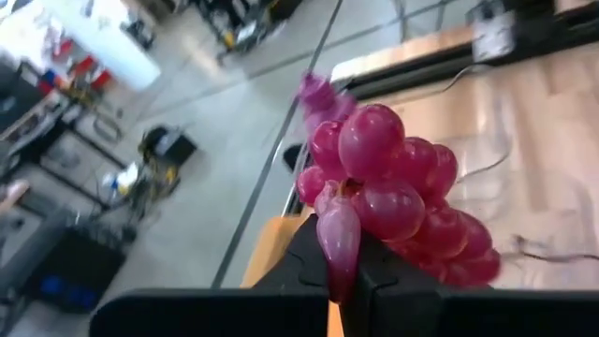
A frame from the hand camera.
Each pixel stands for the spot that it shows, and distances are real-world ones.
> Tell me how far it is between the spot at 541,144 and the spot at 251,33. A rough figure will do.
About 4.4 m apart.
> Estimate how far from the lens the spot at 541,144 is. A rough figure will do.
Somewhere near 0.4 m.
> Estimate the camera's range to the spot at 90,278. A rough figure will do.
I'd estimate 2.2 m.
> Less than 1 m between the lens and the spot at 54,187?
no
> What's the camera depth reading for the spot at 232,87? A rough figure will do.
It's about 3.7 m away.
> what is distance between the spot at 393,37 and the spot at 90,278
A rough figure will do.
Just about 3.0 m.
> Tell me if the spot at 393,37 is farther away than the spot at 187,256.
yes
